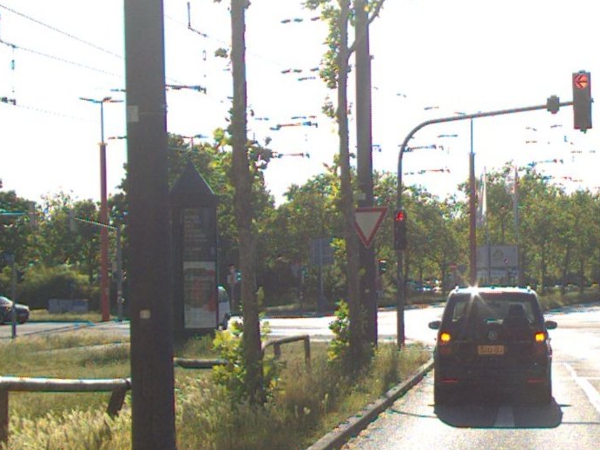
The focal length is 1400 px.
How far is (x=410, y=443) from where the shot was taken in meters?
14.6

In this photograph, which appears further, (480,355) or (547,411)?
(480,355)

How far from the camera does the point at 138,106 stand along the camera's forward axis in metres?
10.9

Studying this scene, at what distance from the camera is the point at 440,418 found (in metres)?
17.7

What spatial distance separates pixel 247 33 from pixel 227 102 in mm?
772

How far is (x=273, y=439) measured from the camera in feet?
41.2

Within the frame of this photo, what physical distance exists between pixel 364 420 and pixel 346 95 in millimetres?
9275

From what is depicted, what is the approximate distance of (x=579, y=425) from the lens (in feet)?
53.8

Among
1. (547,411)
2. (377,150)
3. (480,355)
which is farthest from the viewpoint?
(377,150)

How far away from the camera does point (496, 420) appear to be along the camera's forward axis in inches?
670

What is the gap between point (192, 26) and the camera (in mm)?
28143

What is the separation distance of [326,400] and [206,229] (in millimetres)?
27562

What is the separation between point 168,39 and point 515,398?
11113 millimetres

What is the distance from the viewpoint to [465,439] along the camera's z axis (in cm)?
1499

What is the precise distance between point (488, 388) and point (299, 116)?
20769 millimetres

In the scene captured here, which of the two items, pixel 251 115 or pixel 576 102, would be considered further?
pixel 576 102

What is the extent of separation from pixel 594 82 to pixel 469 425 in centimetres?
1350

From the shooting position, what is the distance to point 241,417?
12.6 metres

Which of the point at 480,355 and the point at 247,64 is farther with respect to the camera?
the point at 480,355

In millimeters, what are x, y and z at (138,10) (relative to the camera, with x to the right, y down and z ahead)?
(-1191, -1525, 10962)

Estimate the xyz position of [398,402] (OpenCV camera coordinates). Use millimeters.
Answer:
(1381, 2410, 19915)

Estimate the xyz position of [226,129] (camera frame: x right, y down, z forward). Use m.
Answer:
(-0.80, -0.99, 15.90)

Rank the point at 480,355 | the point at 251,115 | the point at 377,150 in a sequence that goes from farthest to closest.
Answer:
the point at 377,150, the point at 480,355, the point at 251,115
